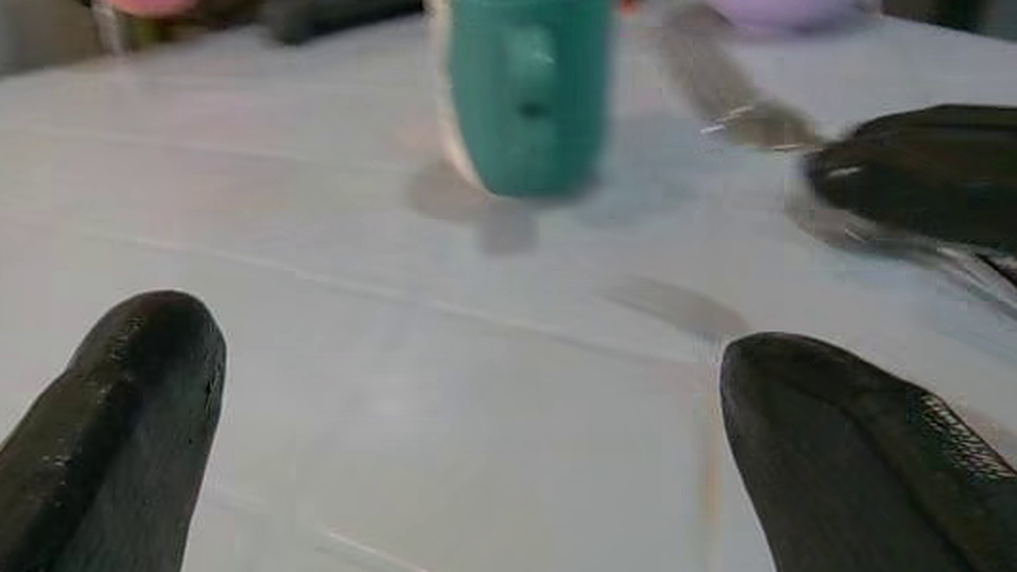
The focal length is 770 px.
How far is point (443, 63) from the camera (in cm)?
33.1
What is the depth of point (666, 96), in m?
0.444
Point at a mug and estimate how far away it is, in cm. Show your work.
Pixel: (521, 67)
Endpoints: (440, 82), (611, 70)
Apparent size = sqrt((611 - 440)**2 + (82 - 70)**2) = 171 px
Actual size ~ 7.2 cm
Depth = focal length * actual size / apparent size = 770 * 7.2 / 171 = 32.4 cm
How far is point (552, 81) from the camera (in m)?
0.304
